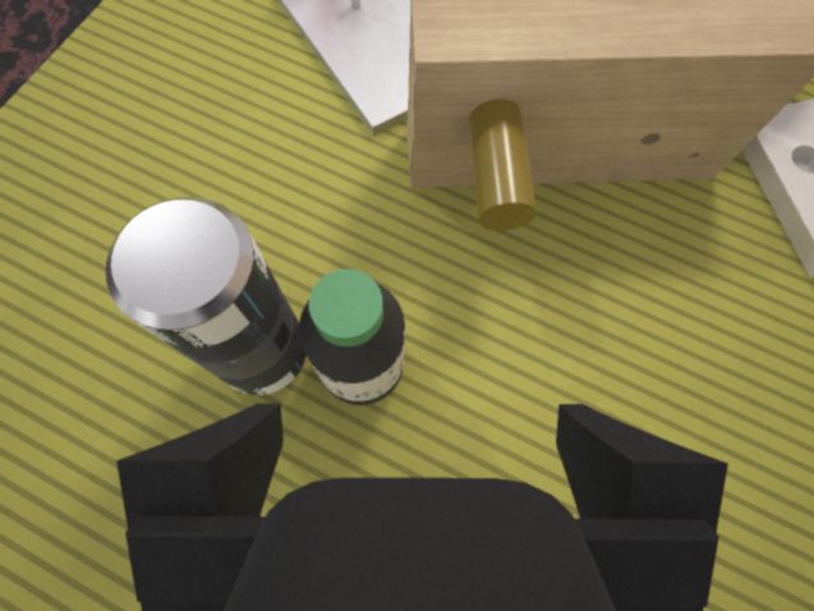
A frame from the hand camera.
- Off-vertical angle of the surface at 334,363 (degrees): 29 degrees
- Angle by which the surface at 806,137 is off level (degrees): 0 degrees
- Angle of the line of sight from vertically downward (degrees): 20 degrees
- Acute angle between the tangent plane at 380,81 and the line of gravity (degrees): 90 degrees
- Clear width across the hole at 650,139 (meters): 0.011 metres
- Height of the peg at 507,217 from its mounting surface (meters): 0.062 metres
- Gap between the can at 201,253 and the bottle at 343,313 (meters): 0.007 metres
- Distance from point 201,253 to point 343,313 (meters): 0.058 metres
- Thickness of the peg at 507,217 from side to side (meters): 0.029 metres
